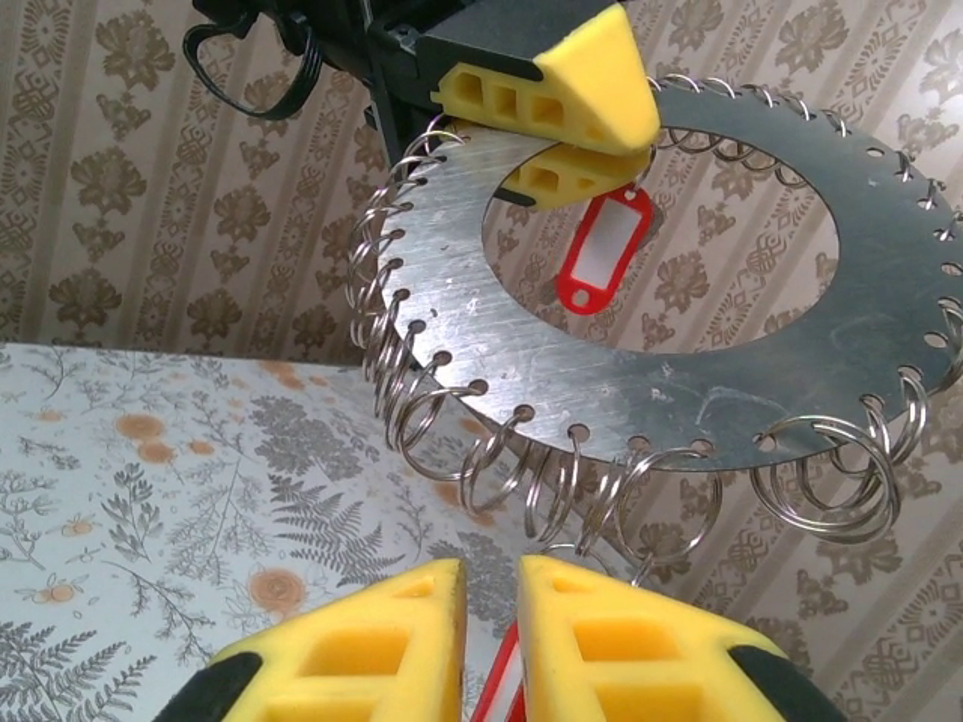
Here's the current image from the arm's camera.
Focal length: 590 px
Width across the red tag @ (617, 221), please.
-> 2.0 centimetres
What's the end-to-end length of the red tag @ (617, 221)?
(A) 9.8 centimetres
(B) 21.1 centimetres
(C) 4.5 centimetres
-> C
